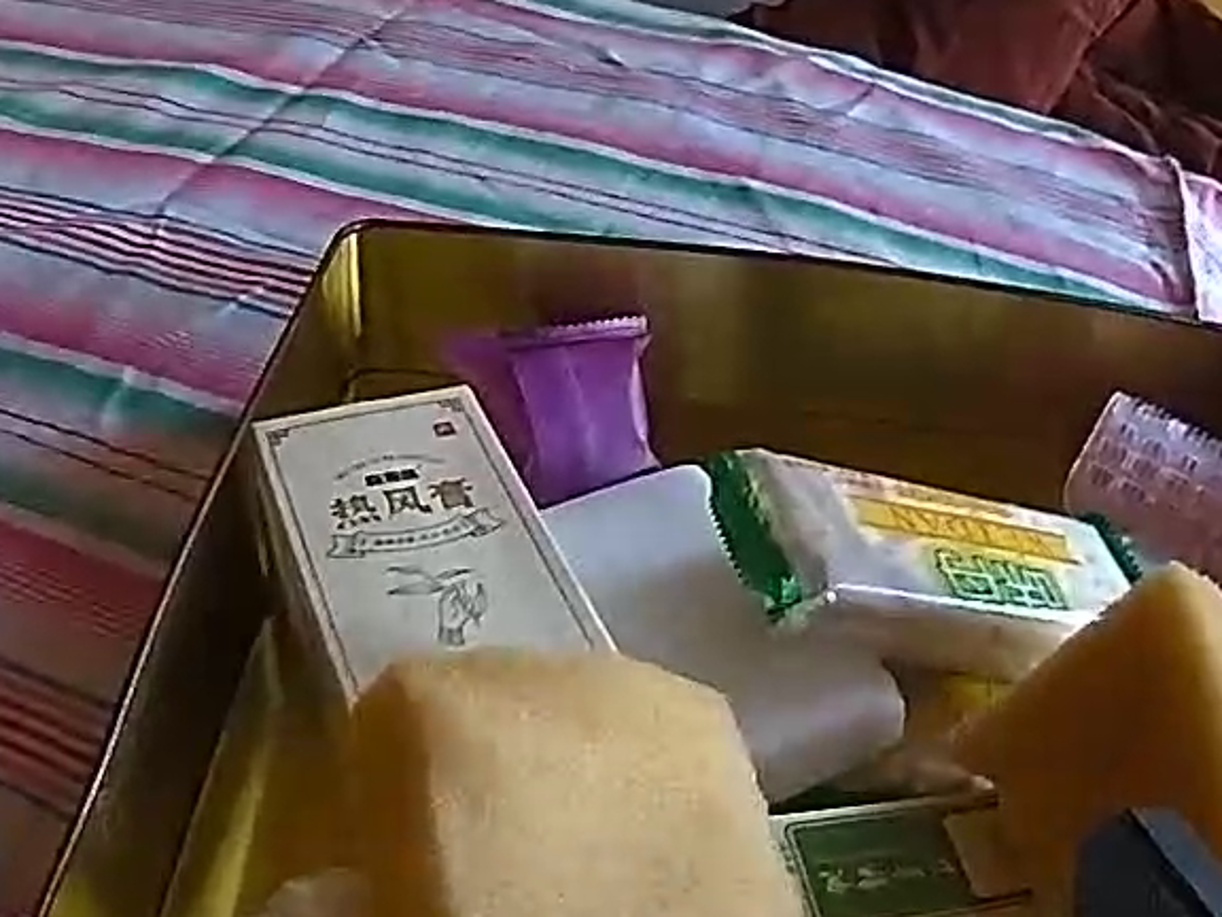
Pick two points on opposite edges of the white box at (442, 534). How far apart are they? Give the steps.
Physical size ≈ 5.5 cm
Opposite edges: (272, 566), (539, 516)
Size in pixels = √((539 − 272)² + (566 − 516)²) = 272 px
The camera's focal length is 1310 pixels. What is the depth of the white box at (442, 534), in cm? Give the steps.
Distance = focal length × physical size / size in pixels = 1310 × 5.5 / 272 = 26.5 cm
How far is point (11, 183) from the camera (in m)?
0.45
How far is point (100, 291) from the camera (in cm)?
40.4
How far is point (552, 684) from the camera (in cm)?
19.8
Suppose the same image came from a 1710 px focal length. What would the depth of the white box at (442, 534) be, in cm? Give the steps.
Distance = focal length × physical size / size in pixels = 1710 × 5.5 / 272 = 34.6 cm
